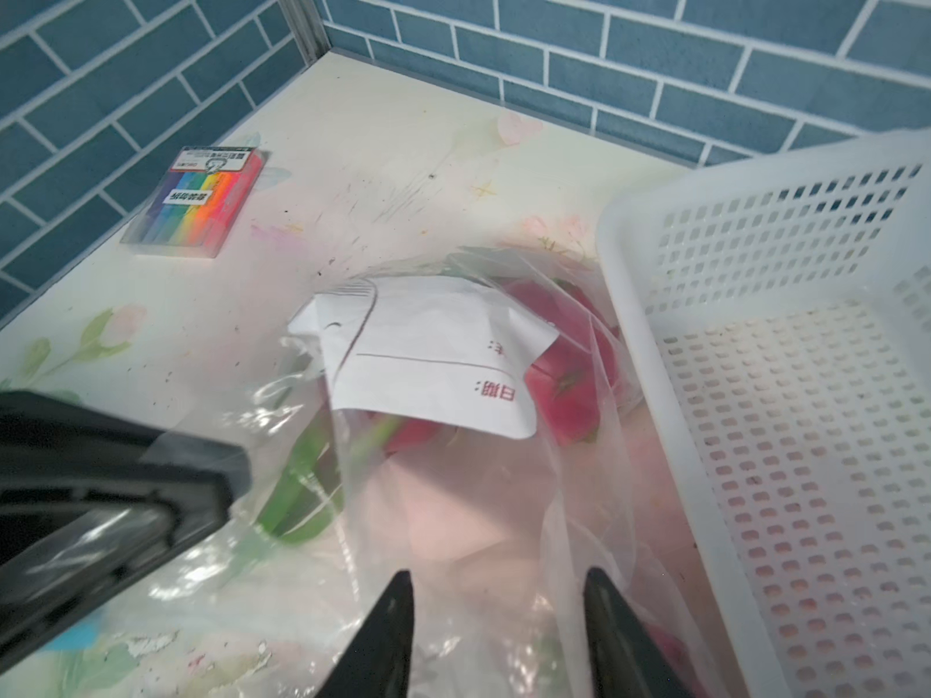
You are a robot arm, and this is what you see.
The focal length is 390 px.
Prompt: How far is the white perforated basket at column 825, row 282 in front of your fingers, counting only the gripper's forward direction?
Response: 9.5 in forward.

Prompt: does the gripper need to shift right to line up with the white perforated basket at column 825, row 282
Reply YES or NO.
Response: YES

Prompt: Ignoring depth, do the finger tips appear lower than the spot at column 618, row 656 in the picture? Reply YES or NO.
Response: NO.

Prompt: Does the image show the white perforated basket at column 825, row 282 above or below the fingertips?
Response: Above.

